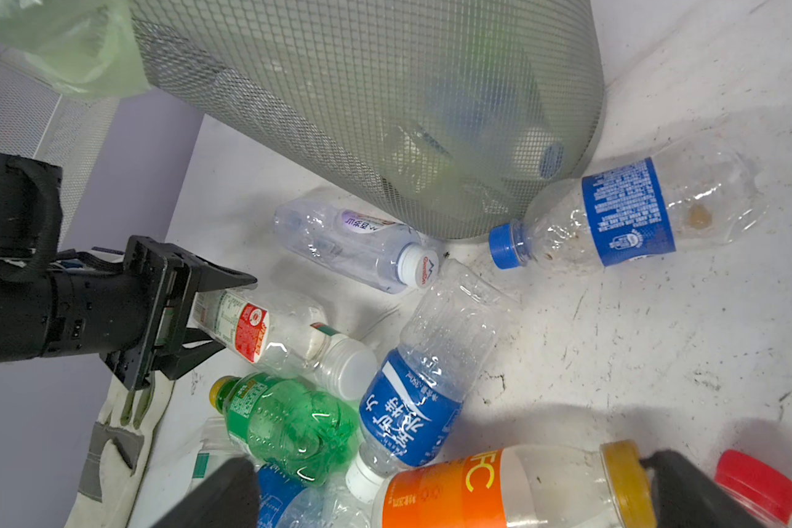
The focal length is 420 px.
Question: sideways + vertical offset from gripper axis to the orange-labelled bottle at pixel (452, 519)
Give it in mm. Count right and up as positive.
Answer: 4, -144

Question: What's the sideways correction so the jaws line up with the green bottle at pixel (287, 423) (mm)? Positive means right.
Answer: -120

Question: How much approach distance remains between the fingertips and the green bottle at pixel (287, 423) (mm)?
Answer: 163

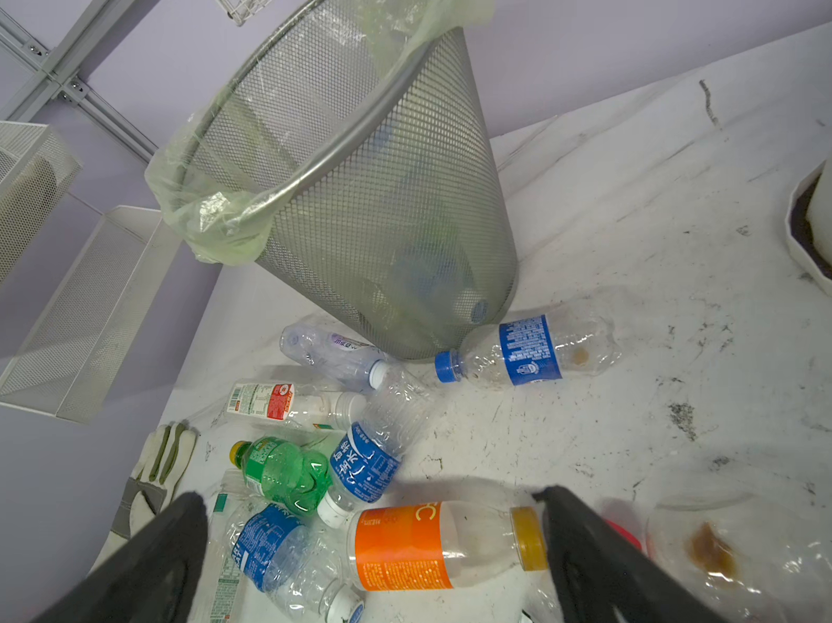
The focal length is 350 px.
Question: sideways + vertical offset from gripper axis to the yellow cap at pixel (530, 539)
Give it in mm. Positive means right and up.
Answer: 123, -178

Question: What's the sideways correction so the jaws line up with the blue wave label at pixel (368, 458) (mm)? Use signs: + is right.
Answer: 2

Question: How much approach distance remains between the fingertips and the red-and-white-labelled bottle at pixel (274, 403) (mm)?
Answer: 280

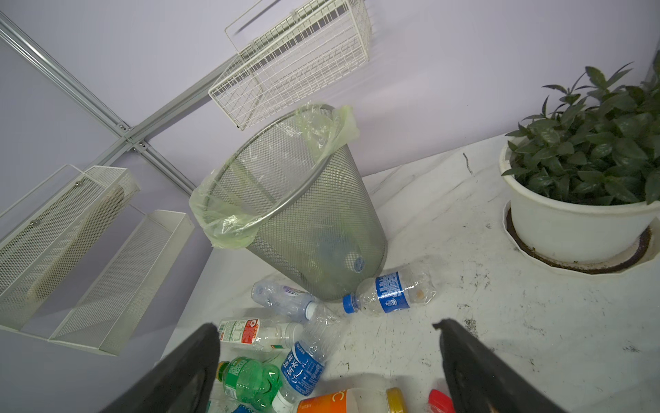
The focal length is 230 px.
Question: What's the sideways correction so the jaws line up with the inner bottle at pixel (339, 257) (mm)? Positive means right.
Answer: 26

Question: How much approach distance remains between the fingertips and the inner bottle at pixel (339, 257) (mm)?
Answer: 237

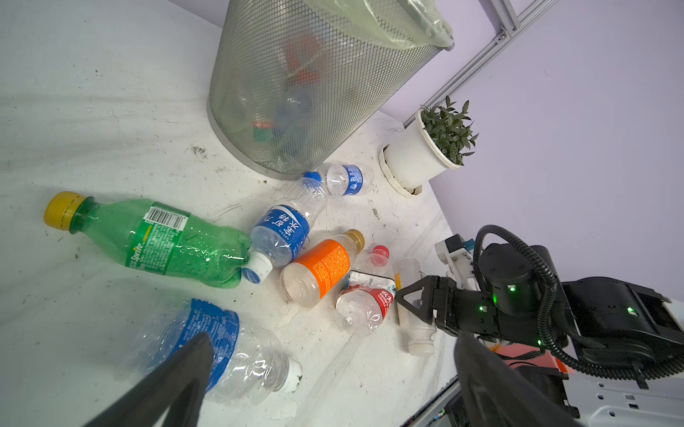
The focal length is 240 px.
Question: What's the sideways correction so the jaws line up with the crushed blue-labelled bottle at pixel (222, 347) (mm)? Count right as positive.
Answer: -94

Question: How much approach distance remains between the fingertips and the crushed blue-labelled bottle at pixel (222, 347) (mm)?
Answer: 74

